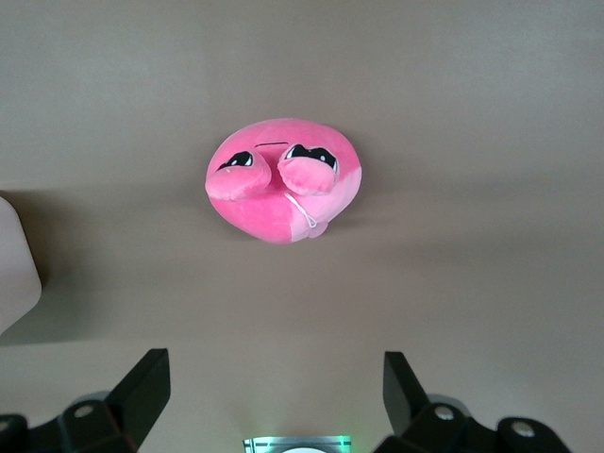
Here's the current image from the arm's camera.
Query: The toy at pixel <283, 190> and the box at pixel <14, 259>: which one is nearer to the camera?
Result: The toy.
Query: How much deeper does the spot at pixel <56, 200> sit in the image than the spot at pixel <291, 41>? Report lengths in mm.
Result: 73 millimetres.
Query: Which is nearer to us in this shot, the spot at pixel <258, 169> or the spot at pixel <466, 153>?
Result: The spot at pixel <258, 169>.
